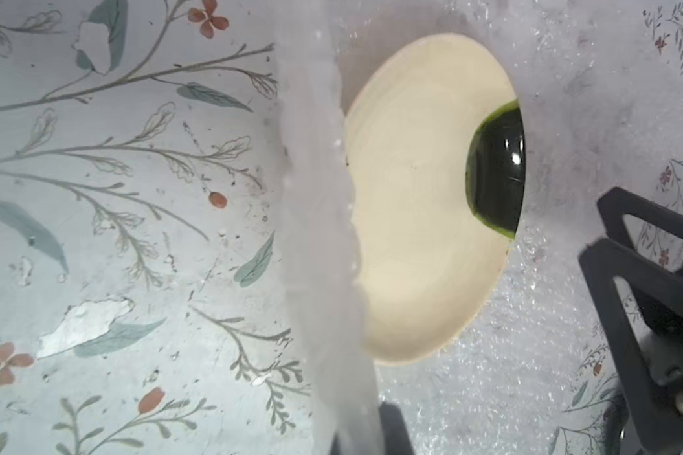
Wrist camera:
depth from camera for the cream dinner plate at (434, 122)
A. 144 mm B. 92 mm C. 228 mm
C. 228 mm
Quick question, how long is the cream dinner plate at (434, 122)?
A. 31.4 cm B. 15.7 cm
B. 15.7 cm
